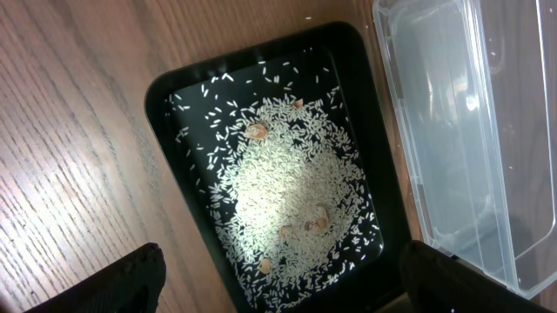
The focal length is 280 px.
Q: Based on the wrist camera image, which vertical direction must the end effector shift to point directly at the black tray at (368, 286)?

down

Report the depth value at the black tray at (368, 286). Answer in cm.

32.4

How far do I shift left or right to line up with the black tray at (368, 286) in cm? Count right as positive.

10.1

